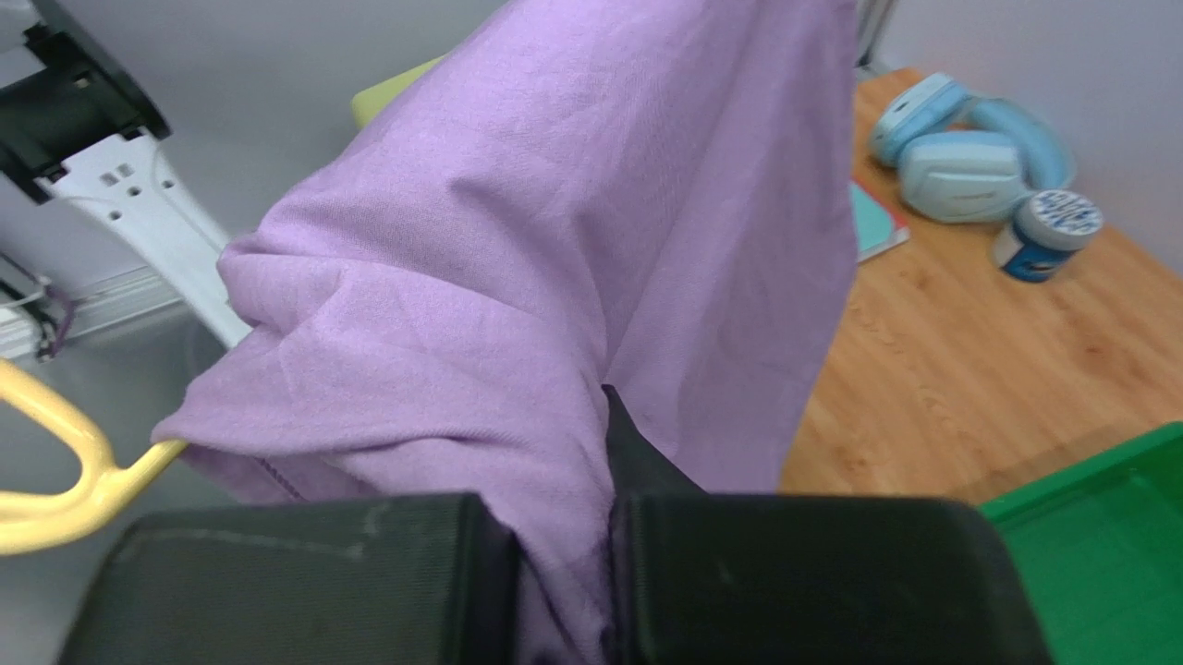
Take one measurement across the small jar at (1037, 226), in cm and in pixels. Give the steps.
True span: about 6.5 cm
Edge pixels: (1019, 208), (1069, 258)
Span in the image = sqrt((1069 - 1019)^2 + (258 - 208)^2) = 71 px
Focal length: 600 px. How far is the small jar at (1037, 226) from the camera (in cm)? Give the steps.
Distance from the camera = focal length * true span / span in the image = 600 * 6.5 / 71 = 54.9 cm
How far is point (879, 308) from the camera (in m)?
0.586
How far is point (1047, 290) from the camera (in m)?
0.596
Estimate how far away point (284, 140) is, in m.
0.580
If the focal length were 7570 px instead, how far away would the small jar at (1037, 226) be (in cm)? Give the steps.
Distance from the camera = focal length * true span / span in the image = 7570 * 6.5 / 71 = 693.0 cm
